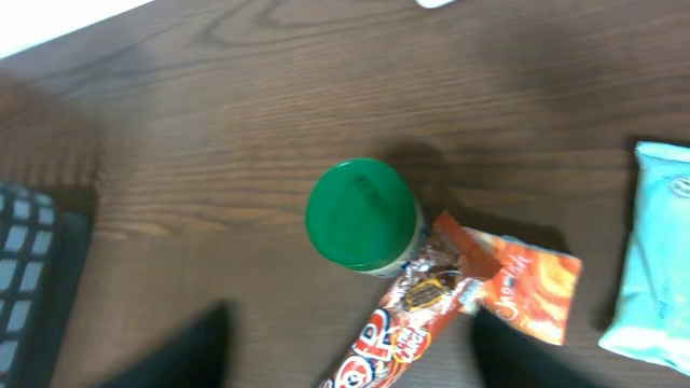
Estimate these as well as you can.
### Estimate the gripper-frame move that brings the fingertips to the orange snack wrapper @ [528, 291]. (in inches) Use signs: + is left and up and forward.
(-4.3, -2.9, 3.7)

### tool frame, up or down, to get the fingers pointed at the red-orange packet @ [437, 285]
down

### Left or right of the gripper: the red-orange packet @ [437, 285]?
right

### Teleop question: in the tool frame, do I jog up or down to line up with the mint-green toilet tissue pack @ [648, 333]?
down

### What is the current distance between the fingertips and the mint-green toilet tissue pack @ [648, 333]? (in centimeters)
19.8

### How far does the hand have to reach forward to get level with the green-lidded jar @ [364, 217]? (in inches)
4.3

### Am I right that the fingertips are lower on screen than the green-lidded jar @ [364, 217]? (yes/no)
Yes

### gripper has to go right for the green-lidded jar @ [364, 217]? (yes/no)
Yes

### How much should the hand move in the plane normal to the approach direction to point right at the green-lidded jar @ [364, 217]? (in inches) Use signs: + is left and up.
(-0.4, -1.2)

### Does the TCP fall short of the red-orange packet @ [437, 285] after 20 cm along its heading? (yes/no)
No

